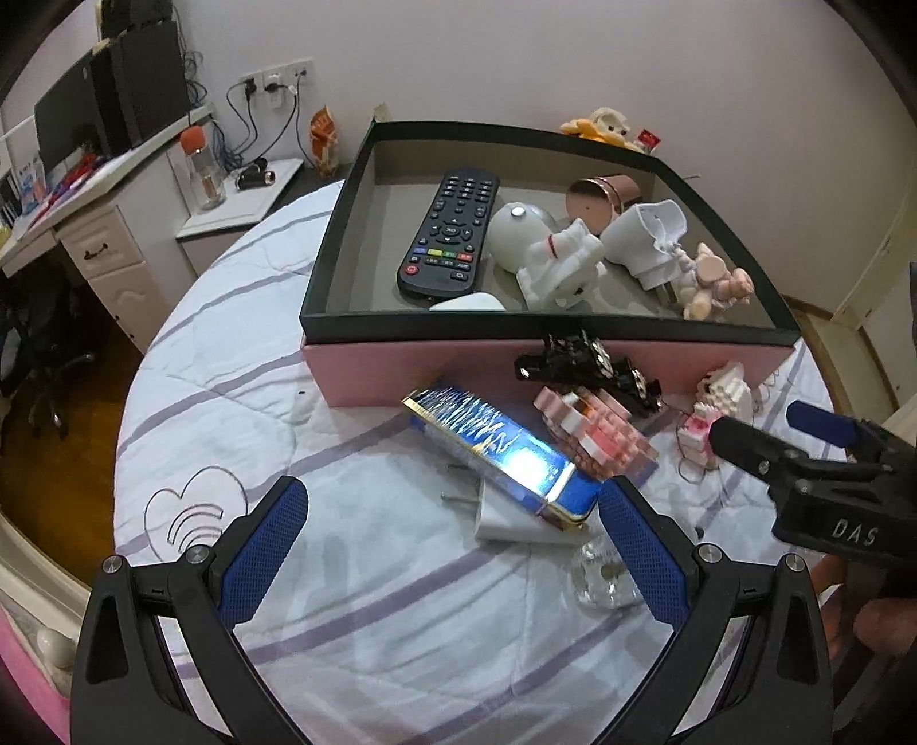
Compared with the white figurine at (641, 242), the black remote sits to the left in the photo.
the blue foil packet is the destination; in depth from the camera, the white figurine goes closer
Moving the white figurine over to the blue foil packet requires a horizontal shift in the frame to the left.
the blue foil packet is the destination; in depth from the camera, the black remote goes closer
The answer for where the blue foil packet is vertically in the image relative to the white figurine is down.
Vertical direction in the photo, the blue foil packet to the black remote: up.
